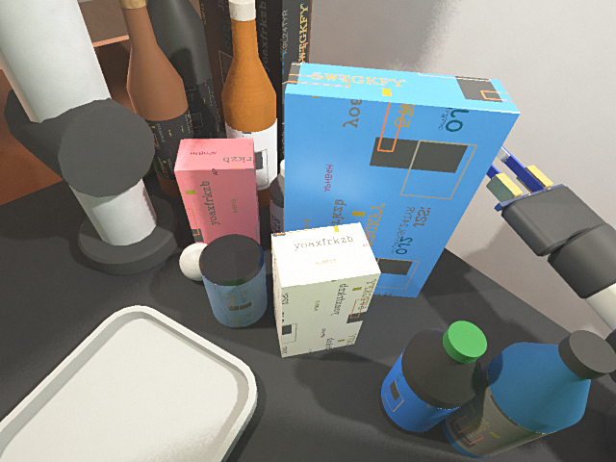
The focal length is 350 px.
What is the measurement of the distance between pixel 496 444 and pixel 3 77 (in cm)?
86.2

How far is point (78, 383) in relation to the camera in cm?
39.8

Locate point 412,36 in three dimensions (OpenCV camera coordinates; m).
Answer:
(0.201, -0.374, 0.668)

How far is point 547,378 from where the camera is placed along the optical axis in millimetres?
257

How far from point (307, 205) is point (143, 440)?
302 mm

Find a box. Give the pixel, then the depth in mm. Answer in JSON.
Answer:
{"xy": [218, 187], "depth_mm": 431}

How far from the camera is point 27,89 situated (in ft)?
1.056

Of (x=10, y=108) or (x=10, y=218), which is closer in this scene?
(x=10, y=108)

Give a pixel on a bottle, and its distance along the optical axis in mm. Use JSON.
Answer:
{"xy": [250, 97], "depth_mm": 458}

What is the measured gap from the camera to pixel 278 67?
54.1cm

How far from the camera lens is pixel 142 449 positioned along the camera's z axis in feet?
1.180

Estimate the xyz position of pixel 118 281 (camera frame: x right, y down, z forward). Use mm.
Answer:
(-268, 72, 492)

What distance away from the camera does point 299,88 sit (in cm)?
28.7

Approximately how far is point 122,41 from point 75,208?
1.131ft

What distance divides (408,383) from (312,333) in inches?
4.76

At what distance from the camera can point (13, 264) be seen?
50.1 cm

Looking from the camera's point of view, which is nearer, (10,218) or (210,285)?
(210,285)

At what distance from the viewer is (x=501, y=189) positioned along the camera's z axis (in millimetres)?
394

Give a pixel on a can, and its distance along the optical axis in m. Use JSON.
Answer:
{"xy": [235, 279], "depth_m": 0.376}

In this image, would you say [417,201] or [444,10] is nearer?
[417,201]
